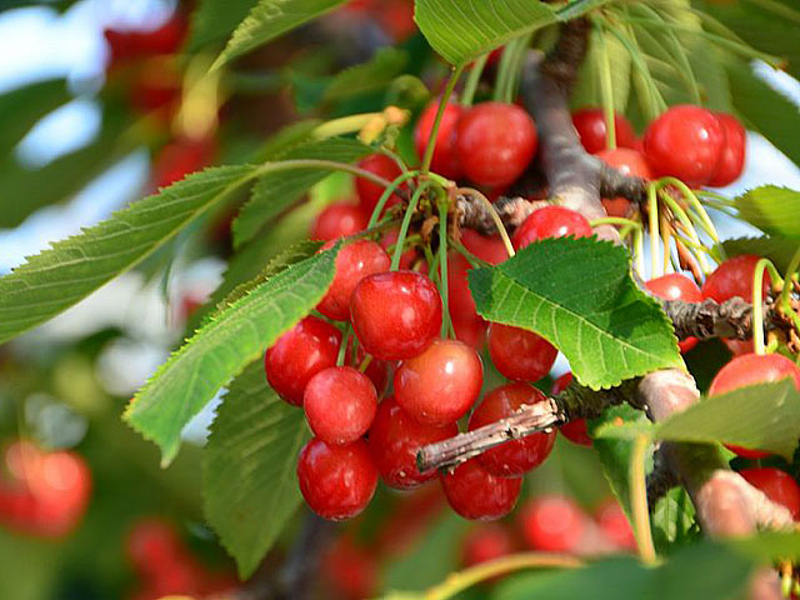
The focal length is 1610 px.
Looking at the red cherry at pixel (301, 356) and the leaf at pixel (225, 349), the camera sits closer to the leaf.
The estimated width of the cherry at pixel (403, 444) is 0.021 metres.
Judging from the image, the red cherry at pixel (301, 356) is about 0.019 metres long.
